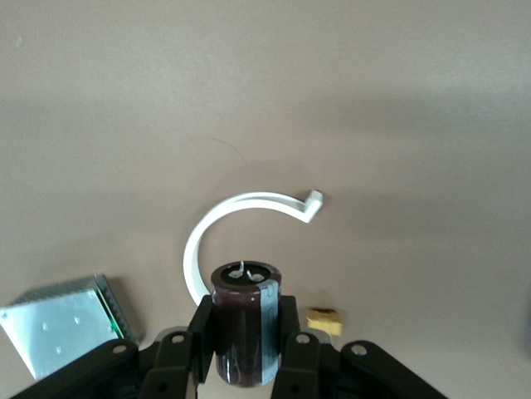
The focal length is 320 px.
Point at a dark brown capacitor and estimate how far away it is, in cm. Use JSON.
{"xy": [245, 324], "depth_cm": 13.2}
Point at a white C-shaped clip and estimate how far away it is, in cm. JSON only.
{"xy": [229, 205], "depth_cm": 30.8}
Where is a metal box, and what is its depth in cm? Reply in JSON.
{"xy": [62, 320], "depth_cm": 35.0}
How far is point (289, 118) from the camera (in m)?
0.300
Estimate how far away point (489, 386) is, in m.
0.380
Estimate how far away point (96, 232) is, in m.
0.354
